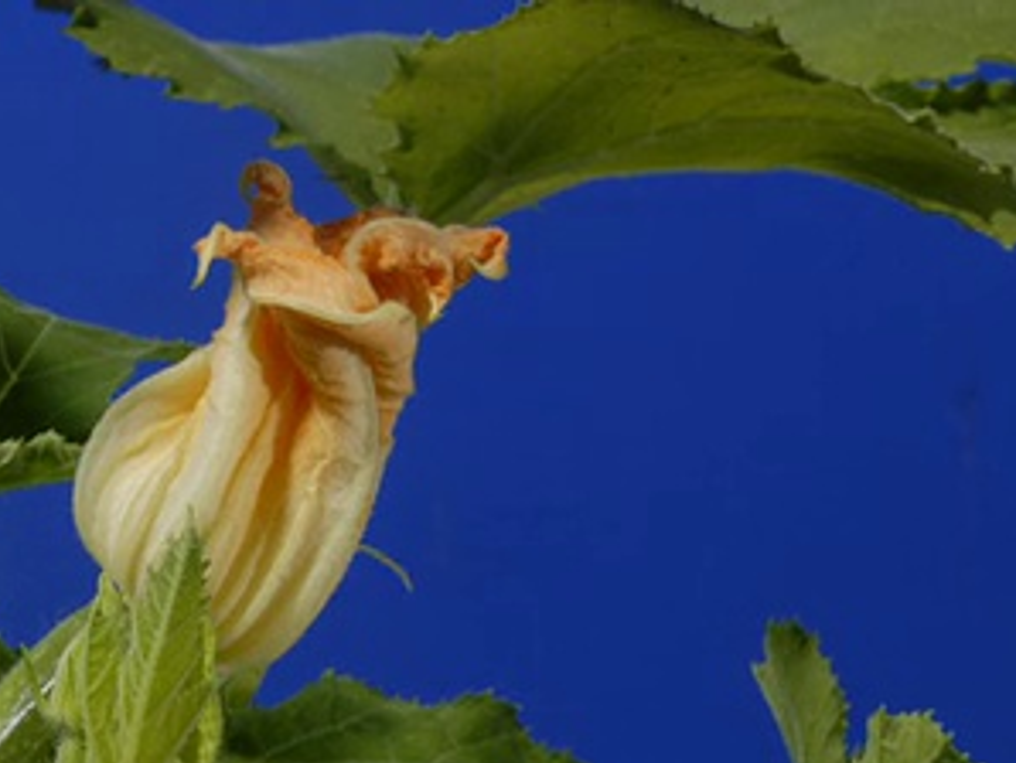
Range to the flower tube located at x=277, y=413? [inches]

30.5 in

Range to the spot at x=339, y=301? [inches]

30.1 in

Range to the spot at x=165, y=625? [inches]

28.9 in

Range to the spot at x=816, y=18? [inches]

36.5 in

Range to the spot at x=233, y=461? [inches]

30.3 in

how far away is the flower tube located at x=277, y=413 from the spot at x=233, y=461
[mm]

13 mm

